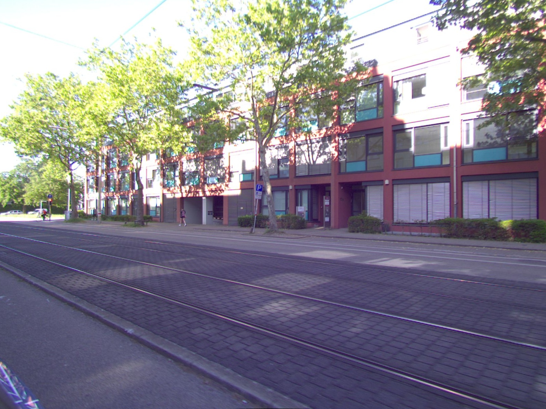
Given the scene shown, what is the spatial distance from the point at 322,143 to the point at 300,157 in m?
2.08

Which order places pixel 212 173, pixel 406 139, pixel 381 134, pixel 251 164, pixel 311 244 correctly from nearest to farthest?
1. pixel 311 244
2. pixel 381 134
3. pixel 406 139
4. pixel 251 164
5. pixel 212 173

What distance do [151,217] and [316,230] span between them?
2301 centimetres

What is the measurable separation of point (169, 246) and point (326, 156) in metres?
14.3

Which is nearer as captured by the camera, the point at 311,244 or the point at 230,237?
the point at 311,244

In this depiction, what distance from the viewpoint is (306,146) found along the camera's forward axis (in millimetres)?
24877

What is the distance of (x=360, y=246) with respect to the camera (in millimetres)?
13869

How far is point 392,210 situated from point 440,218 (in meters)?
2.70

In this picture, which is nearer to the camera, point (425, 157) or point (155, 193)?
point (425, 157)

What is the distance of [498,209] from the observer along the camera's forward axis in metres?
16.9

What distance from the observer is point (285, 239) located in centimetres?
1808

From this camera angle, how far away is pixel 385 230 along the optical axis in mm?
20135

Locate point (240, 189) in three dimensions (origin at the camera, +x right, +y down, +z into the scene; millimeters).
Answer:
(-2867, -1272, 29609)

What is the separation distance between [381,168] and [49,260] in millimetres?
22154

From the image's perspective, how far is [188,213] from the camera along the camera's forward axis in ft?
120

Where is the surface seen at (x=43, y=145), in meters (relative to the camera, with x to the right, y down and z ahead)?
(-24.27, -6.07, 36.08)

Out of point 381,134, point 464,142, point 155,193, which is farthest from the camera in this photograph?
point 155,193

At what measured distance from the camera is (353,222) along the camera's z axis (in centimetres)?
2022

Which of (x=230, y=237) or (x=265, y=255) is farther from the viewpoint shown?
(x=230, y=237)

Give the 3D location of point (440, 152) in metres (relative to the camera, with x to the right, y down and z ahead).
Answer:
(9.27, -2.80, 18.78)

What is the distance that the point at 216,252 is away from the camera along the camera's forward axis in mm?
10682

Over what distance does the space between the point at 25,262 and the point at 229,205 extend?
21901mm

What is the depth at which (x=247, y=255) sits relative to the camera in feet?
32.3
